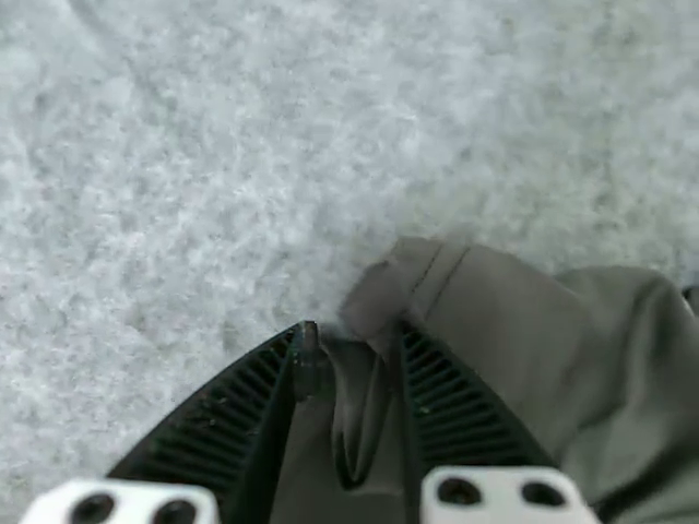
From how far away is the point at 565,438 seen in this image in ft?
0.477

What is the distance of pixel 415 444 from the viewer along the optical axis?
86 mm

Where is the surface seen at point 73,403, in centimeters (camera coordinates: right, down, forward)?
(-7.7, 4.3, 14.6)

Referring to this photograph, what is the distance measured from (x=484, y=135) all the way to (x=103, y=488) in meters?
0.119

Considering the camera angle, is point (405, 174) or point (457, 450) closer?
point (457, 450)

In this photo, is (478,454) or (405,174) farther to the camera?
(405,174)

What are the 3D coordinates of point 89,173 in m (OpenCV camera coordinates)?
(-0.062, -0.021, 0.125)

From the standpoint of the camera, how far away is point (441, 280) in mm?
139

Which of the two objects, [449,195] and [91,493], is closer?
[91,493]

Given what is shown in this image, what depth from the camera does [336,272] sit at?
0.143 meters

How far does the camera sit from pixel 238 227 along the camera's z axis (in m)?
0.135

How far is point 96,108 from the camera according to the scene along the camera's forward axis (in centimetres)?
12.1

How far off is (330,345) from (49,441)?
8.9 cm

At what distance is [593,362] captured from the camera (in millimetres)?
143

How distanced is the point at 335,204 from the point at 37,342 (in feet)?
0.298

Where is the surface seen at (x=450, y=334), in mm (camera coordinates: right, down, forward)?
(32, 22, 140)

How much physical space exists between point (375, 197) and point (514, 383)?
67 mm

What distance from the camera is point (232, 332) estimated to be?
0.475 feet

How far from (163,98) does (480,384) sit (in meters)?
0.099

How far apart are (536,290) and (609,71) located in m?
0.063

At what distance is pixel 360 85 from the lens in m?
0.128
